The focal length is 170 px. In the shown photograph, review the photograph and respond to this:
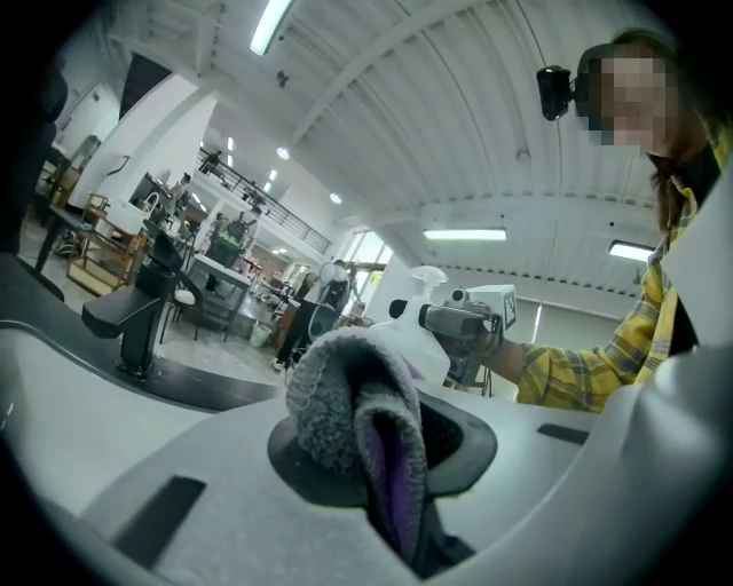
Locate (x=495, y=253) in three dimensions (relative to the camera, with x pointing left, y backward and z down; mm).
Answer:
(-2234, -2759, -714)

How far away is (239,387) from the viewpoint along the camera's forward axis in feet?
0.906

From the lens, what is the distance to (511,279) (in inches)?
121.25

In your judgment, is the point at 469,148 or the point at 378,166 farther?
the point at 378,166

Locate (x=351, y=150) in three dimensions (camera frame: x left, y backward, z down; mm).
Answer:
(311, -2027, -1997)

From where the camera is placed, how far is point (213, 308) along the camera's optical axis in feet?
5.647

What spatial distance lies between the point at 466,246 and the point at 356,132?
2.626 meters

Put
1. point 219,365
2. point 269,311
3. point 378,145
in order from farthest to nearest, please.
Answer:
point 269,311 → point 378,145 → point 219,365

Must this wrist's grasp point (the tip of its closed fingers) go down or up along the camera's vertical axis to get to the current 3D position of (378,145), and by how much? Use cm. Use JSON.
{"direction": "up", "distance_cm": 191.8}

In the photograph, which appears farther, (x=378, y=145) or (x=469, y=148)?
(x=378, y=145)

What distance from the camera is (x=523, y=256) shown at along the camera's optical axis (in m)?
2.406

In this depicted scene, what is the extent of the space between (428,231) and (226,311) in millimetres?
3084

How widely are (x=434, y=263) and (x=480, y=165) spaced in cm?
291.5

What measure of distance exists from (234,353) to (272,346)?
71.4cm

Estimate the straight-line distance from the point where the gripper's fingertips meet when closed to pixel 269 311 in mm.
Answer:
3702

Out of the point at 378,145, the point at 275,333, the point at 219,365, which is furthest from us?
the point at 275,333

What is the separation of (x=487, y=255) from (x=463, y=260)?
0.626 meters

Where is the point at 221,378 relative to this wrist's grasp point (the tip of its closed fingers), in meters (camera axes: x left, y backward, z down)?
(0.314, -0.153, 0.121)

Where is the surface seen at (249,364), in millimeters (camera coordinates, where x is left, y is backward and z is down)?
(1343, -1567, 784)

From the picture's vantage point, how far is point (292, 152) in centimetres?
202.4

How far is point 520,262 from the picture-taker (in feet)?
8.471

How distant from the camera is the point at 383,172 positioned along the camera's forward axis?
7.340 feet

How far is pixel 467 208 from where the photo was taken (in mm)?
2081

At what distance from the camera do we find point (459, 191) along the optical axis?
6.520 ft

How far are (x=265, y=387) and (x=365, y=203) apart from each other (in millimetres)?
3294

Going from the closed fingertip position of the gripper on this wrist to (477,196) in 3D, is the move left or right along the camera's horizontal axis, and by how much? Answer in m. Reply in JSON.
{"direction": "right", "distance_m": 1.357}

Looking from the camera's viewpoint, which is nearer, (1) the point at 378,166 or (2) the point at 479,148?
(2) the point at 479,148
